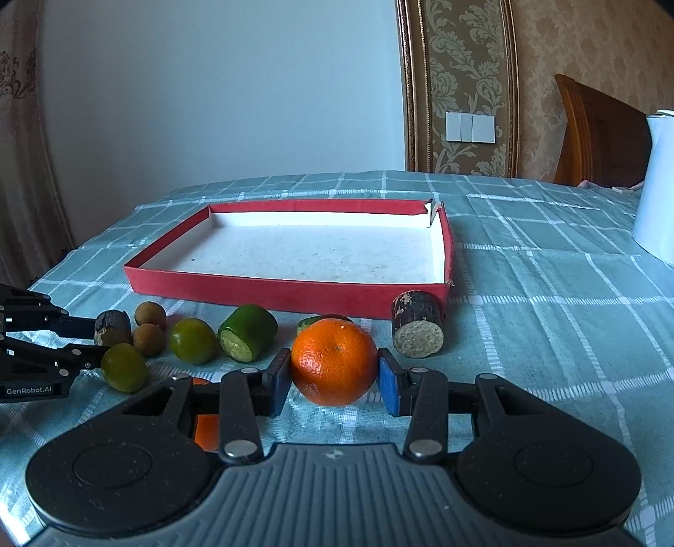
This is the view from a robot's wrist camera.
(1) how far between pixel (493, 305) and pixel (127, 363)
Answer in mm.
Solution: 285 millimetres
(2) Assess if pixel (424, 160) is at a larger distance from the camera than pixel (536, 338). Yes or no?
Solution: yes
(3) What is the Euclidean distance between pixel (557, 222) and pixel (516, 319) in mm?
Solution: 288 millimetres
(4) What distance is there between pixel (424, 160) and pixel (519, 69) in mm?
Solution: 522 millimetres
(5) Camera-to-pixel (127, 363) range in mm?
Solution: 176 millimetres
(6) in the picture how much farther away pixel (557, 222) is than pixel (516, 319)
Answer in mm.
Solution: 169 millimetres
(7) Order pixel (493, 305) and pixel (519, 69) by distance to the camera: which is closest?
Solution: pixel (493, 305)
